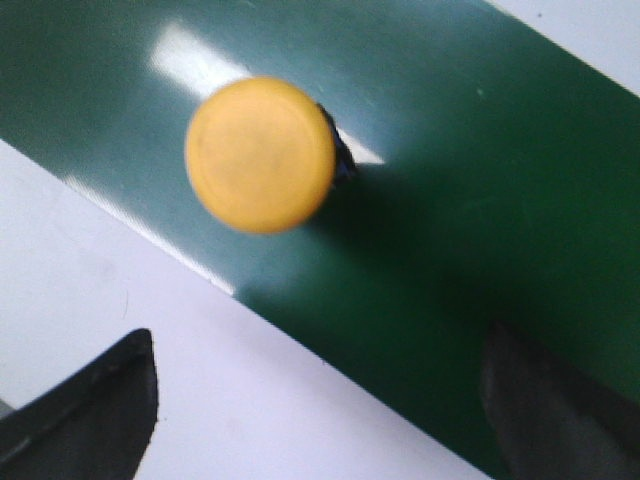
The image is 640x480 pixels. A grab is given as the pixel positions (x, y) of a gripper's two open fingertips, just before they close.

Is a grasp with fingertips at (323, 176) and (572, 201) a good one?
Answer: No

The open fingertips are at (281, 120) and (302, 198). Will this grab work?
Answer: No

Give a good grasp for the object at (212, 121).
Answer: [[262, 264], [308, 54]]

